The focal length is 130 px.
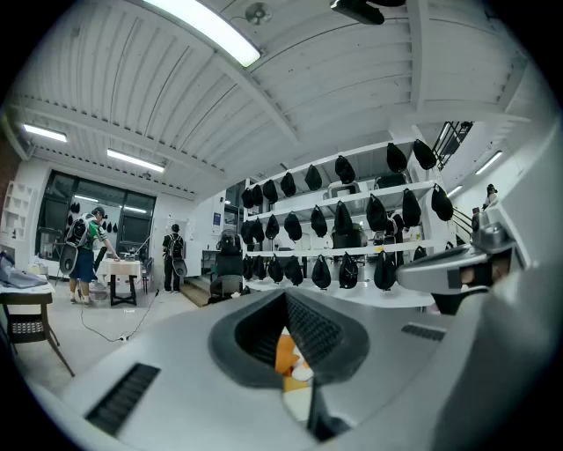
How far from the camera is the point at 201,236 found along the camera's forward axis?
3690 millimetres

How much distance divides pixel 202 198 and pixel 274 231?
3496mm

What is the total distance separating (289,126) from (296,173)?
38.14 inches

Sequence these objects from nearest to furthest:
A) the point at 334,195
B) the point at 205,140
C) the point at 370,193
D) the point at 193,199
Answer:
1. the point at 370,193
2. the point at 334,195
3. the point at 205,140
4. the point at 193,199

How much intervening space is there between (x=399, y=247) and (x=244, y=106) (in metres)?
2.286

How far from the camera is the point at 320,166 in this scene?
4.051 feet

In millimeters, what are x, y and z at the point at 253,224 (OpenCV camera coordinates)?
(-303, 4, 1389)

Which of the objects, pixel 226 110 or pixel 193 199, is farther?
pixel 193 199

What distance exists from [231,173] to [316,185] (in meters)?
2.482

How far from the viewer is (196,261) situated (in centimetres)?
327.7

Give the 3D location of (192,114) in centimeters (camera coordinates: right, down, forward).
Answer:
(-127.1, -155.1, 133.6)

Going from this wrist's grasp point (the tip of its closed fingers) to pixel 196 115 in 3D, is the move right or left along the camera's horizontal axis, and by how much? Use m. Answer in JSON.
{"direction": "left", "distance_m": 1.231}

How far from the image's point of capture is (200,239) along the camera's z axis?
3.641 metres

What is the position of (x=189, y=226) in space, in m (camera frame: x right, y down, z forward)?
(-2.687, 0.088, 3.397)

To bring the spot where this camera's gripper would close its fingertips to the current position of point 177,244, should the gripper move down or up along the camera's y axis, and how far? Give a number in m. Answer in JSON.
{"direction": "down", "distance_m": 0.411}

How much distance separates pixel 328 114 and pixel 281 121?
70.8 cm

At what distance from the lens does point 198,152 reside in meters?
2.147

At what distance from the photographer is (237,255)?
93.81 inches

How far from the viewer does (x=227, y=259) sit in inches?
88.75

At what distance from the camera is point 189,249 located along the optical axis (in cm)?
318.4

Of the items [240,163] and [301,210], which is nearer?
[301,210]

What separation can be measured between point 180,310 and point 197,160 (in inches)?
109.70

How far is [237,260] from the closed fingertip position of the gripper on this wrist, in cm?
244.3

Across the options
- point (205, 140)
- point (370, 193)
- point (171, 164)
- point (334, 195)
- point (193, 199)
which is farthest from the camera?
point (193, 199)

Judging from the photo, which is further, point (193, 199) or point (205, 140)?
point (193, 199)

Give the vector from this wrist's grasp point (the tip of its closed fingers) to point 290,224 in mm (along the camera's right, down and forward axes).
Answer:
(66, -50, 1044)

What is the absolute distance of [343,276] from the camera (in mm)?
880
